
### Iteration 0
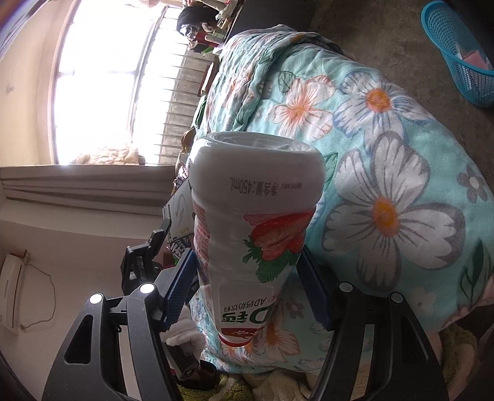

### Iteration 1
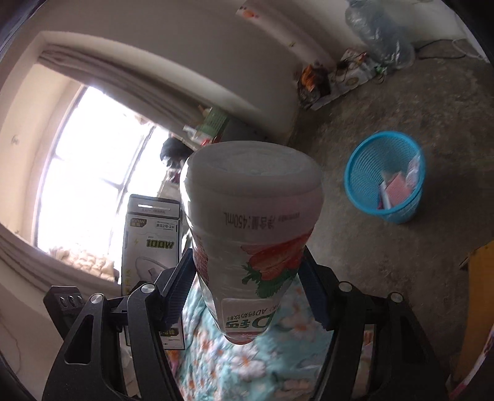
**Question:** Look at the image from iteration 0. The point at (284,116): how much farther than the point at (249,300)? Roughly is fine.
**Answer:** 5cm

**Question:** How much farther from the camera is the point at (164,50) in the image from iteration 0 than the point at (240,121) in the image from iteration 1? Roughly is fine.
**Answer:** 22cm

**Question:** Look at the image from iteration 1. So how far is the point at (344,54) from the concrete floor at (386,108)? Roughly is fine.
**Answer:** 59cm

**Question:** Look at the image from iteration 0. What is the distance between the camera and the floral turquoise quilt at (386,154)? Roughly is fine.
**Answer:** 7cm

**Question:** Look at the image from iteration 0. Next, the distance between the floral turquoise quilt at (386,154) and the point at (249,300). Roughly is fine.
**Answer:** 11cm

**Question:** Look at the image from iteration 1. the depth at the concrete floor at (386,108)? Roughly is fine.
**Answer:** 64cm

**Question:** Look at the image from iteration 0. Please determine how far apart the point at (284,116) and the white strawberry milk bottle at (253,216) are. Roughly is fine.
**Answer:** 12cm

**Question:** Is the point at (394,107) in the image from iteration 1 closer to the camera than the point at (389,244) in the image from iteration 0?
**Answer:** no

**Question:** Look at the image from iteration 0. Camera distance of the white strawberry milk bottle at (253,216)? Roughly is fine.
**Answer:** 8cm

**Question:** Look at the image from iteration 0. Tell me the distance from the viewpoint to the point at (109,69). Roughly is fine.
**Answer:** 146cm

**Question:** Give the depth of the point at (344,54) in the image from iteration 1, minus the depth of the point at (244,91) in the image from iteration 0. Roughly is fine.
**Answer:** 64cm

